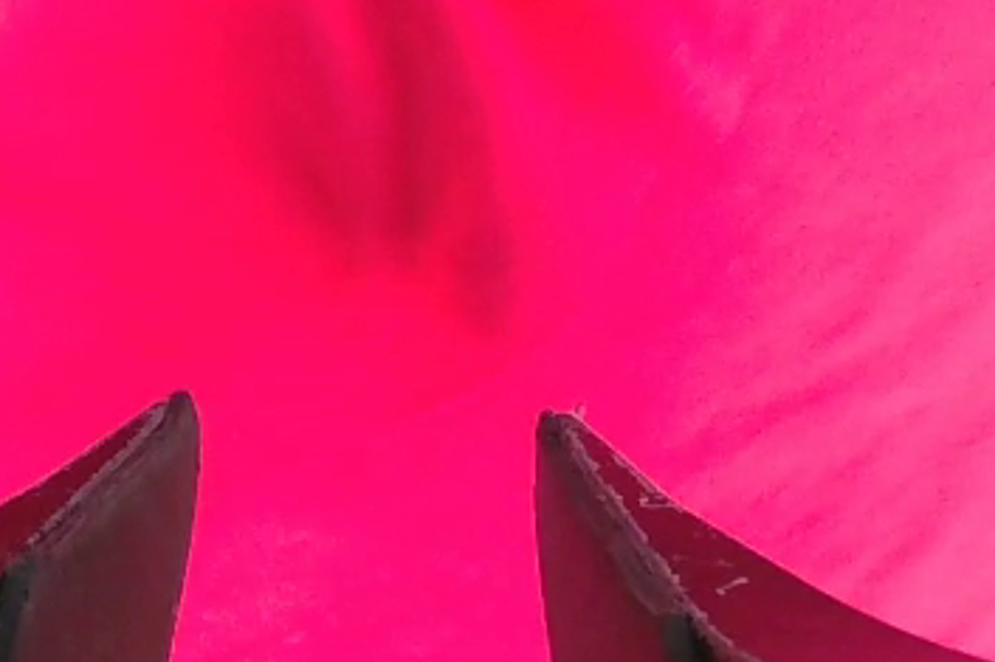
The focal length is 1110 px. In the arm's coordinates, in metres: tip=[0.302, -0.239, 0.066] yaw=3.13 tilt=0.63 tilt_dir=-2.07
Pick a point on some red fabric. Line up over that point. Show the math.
Red fabric: pixel (745, 40)
Spot straight below the gripper: (292, 321)
Offset right in the picture ≈ 0.086 m
Offset up in the picture ≈ 0.044 m
Picture right, in the arm's axes = (cos(yaw), sin(yaw)) = (cos(3.13), sin(3.13)) = (-1.000, 0.012)
Picture up, in the arm's axes = (-sin(yaw), cos(yaw)) = (-0.012, -1.000)
Move = offset right × picture right + offset up × picture up = 0.086 × (-1.000, 0.012) + 0.044 × (-0.012, -1.000) = (-0.087, -0.043) m
New position = tip + move = (0.302, -0.239) + (-0.087, -0.043) = (0.215, -0.282) m
Distance to move = √((-0.087)² + (-0.043)²) = 0.097 m
Lined up before moving (within 0.02 m)? 0.097 ≥ 0.02, so no
